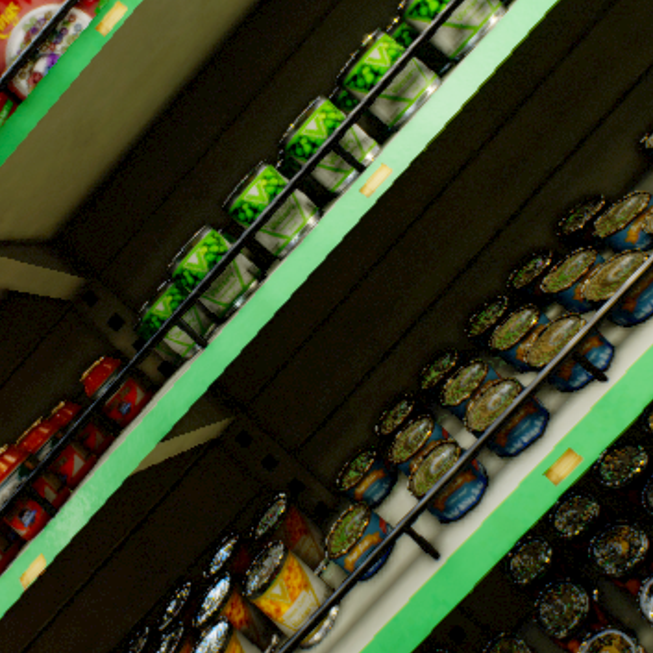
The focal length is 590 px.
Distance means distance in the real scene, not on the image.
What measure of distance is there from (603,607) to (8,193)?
1652mm

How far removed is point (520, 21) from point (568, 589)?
4.26ft

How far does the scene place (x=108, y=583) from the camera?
1799mm

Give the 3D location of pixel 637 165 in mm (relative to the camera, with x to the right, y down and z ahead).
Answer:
(844, -464, 1783)

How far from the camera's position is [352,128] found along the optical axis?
3.90 feet

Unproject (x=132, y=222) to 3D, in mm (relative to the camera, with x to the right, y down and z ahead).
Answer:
(-576, -308, 1657)

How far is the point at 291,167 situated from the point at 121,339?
0.72 meters

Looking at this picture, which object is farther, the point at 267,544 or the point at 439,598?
the point at 267,544

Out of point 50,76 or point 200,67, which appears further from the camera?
point 200,67

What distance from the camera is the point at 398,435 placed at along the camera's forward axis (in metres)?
1.60

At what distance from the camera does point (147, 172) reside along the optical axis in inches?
64.6

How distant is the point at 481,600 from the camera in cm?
191

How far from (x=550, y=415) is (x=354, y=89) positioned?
764 millimetres

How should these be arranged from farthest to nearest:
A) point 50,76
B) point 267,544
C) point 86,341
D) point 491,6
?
point 86,341, point 267,544, point 491,6, point 50,76

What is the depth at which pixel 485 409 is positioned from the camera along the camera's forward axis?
135 cm

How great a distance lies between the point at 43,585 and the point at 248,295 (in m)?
1.24

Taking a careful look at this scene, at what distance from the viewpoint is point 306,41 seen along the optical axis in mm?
1638

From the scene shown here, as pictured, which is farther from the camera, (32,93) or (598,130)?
(598,130)

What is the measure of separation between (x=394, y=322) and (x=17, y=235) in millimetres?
1064

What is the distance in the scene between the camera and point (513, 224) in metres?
1.77

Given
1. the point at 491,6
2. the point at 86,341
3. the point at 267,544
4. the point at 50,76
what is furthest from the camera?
the point at 86,341

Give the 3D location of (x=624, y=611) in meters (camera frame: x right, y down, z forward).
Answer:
(0.70, 0.67, 1.71)

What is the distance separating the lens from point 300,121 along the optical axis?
3.80ft
